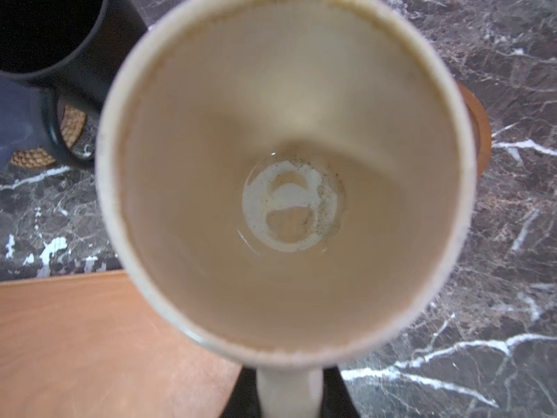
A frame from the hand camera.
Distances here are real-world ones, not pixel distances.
* **the spot at pixel column 13, row 334 ↔ the spot at pixel column 128, row 29 distance:** 27.5 cm.
* **depth reading for the spot at pixel column 498, row 298:** 20.2 cm.
* **the spot at pixel column 465, row 38 distance from viewpoint:** 22.3 cm.
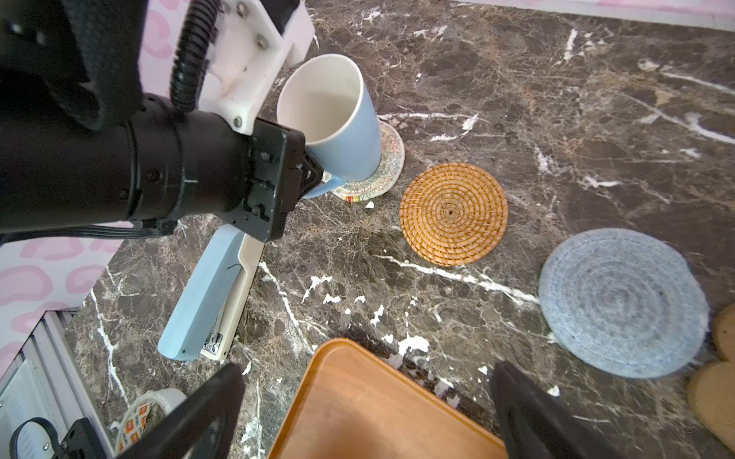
* **the spot at pixel column 523, row 421 ↔ the spot at pixel column 308, row 215 distance:** 28.9 cm.
* **depth reading for the spot at pixel column 630, row 435:** 18.7 cm.
* **the spot at pixel column 308, row 215 distance from viewpoint:** 32.9 cm.
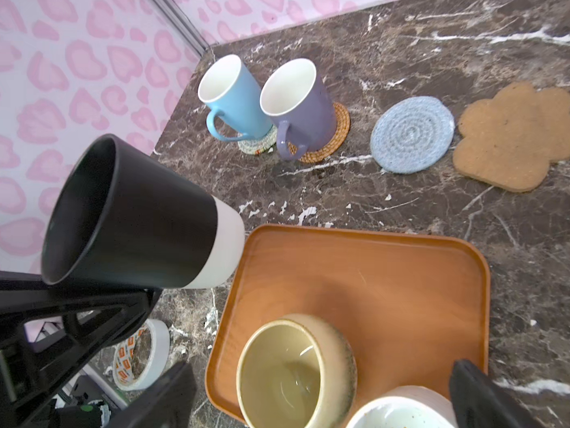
* **the spot at pixel column 300, row 405 ↔ the spot at pixel column 340, row 360 distance:** 7.9 cm.
* **depth reading for the spot at pixel column 51, row 155:** 62.9 cm.
* **the spot at pixel column 300, row 405 distance from viewpoint:** 26.2 cm.
